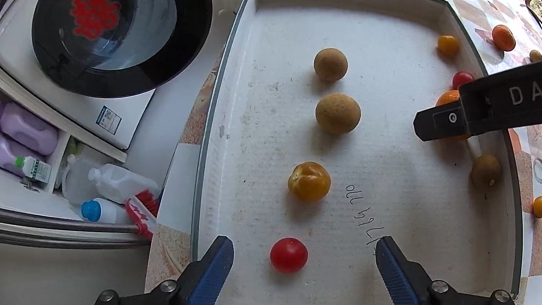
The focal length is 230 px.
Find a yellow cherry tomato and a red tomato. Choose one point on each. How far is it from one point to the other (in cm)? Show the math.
Yellow cherry tomato: pixel (309, 182), depth ≈ 12.2 cm
Red tomato: pixel (288, 254), depth ≈ 11.7 cm
Offset in the image plane ≈ 3.9 cm
Depth offset = 12.2 - 11.7 = 0.5 cm
Straight-line distance = √(offset in the image plane² + depth offset²) = √(3.9² + 0.5²) = 3.9 cm
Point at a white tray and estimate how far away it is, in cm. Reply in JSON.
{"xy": [418, 198], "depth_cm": 14.1}
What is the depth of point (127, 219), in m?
0.473
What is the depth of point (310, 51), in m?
0.170
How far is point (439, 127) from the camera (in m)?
0.113
